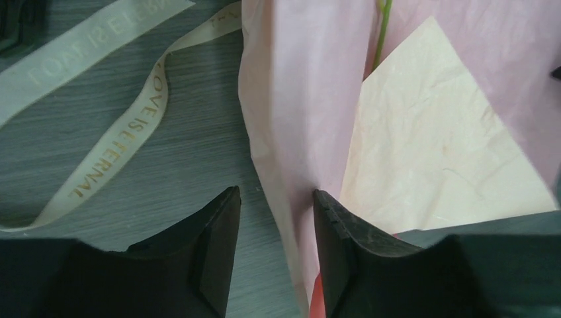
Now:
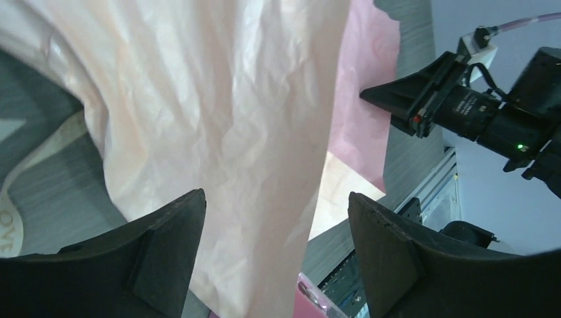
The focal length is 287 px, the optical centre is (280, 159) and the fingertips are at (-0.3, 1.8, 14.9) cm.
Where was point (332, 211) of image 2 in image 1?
[474, 202]
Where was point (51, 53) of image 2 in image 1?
out of view
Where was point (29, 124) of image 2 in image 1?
[197, 6]
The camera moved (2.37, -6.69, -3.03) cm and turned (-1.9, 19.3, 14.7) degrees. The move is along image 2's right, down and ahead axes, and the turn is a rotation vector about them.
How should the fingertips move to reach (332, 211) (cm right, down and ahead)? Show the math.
In image 1: (474, 202)
Lens distortion: small
Corrected for the turn = (474, 202) rotated by (1.9, -19.3, -14.7) degrees = (359, 155)
Shift in y = 155 - 211 = -56 px
Pixels from centre = 155 - 159 = -4 px
Depth = (focal length * move down - pixels from centre * move ahead) / shift = (287 * (-6.69) - (-4) * (-3.03)) / (-56) = (-1920.03 - 12.12) / (-56) = -1932.15 / (-56) = 34.5 cm
Right of the camera = (x - centre x) * depth / focal length = (332 - 280) * 34.5 / 287 = 6.3 cm
Down from the camera = (y - centre y) * depth / focal length = (211 - 159) * 34.5 / 287 = 6.3 cm
Offset = (right, down, depth) - fingertips = (6.3, 6.3, 34.5) - (-0.3, 1.8, 14.9) = (6.6, 4.5, 19.6) cm
Is that point where the fingertips would close? no
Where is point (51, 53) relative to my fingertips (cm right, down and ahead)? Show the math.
In image 1: out of view, so can't triangulate
Estimated depth: about 17.1 cm
Right of the camera: about -13.9 cm
Down from the camera: about -6.4 cm
Offset = (right, down, depth) - fingertips = (-13.9, -6.4, 17.1) - (-0.3, 1.8, 14.9) = (-13.6, -8.2, 2.2) cm
Is that point where the fingertips would close? no
